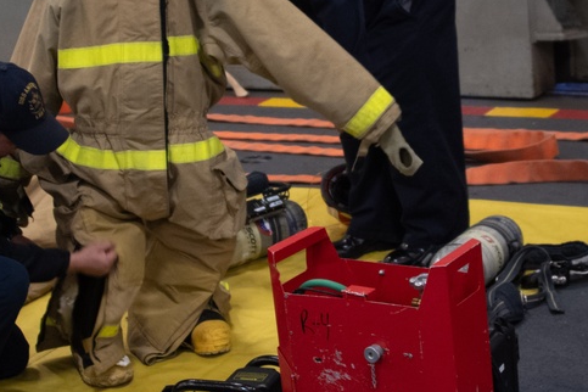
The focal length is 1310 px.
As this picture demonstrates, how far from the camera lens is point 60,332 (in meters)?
4.61

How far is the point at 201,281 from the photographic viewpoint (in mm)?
4741

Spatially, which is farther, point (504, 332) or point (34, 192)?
point (34, 192)

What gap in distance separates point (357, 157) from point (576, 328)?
1.01m

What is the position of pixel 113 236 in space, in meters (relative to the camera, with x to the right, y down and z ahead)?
(-0.61, 0.14, 4.44)

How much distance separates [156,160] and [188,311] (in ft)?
2.07

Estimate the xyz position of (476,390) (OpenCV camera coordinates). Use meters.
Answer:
(0.43, 0.46, 3.16)

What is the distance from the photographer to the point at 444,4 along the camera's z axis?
17.4ft

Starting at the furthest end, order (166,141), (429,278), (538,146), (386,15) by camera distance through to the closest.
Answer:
(538,146), (386,15), (166,141), (429,278)

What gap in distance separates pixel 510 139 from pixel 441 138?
1.74 meters

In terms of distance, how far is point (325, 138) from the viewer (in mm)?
7688

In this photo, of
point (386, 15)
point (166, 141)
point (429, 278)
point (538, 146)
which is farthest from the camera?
point (538, 146)

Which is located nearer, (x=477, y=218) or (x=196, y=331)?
(x=196, y=331)

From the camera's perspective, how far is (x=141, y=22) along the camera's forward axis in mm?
4294

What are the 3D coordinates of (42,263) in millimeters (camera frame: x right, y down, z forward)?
(-806, 217, 4152)

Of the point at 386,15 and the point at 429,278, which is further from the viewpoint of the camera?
the point at 386,15

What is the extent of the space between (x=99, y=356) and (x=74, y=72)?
973mm

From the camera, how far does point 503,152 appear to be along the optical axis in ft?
22.1

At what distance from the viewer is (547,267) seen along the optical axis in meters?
4.90

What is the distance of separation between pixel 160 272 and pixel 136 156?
56 centimetres

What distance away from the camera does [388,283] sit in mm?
3438

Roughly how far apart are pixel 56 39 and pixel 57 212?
630 mm

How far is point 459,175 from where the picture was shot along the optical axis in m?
5.37
